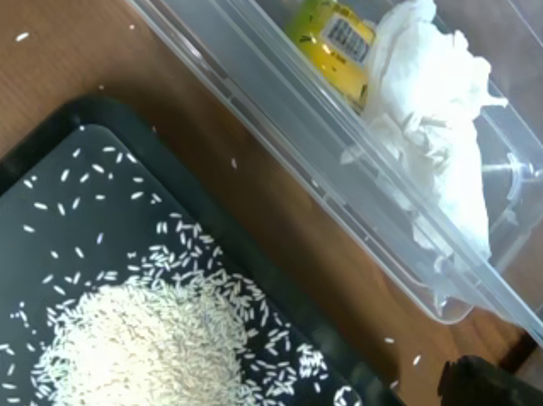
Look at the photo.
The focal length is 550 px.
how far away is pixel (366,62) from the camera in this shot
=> It's 12.6 in away.
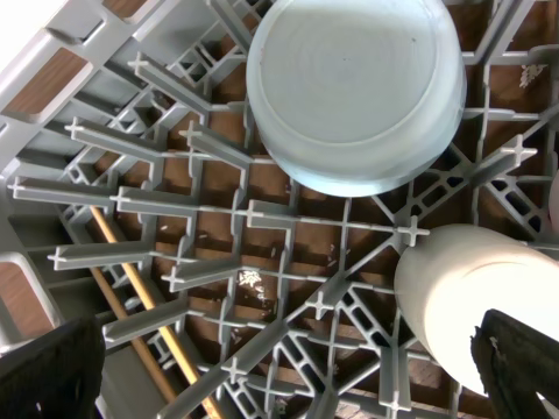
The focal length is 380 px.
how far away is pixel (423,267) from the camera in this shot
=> It's 6.6 in away.
